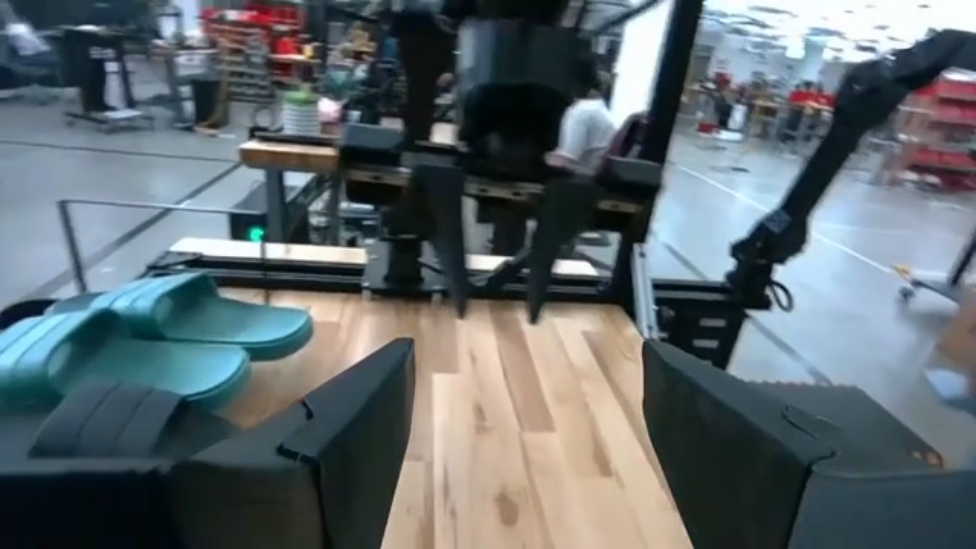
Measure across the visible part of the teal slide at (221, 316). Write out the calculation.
True size: about 20.8 cm
Endpoints: (105, 293), (311, 334)
Size in pixels = sqrt((311 - 105)^2 + (334 - 293)^2) = 210 px
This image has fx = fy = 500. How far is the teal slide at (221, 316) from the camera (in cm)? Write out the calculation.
Depth = focal length * true size / size in pixels = 500 * 20.8 / 210 = 49.5 cm
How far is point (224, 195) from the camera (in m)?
3.669
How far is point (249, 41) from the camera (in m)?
5.257
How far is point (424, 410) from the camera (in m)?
0.546
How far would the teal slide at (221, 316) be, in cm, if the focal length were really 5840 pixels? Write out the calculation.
Depth = focal length * true size / size in pixels = 5840 * 20.8 / 210 = 578.4 cm
